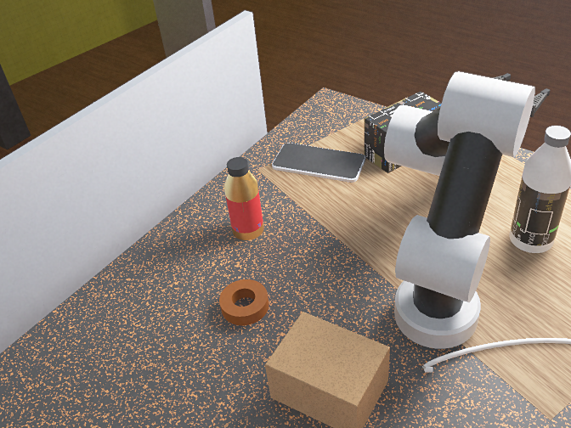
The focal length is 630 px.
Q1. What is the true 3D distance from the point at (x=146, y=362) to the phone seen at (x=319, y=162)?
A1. 45.2 cm

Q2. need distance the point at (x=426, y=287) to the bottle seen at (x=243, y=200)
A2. 30.3 cm

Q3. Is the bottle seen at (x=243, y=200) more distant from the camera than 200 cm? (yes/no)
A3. No

